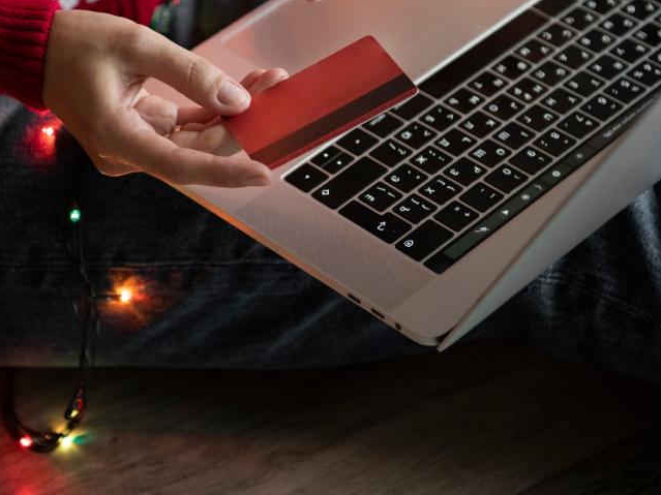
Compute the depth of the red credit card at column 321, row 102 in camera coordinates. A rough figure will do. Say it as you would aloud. ninety-one centimetres
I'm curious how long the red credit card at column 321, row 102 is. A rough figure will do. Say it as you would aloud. nine centimetres
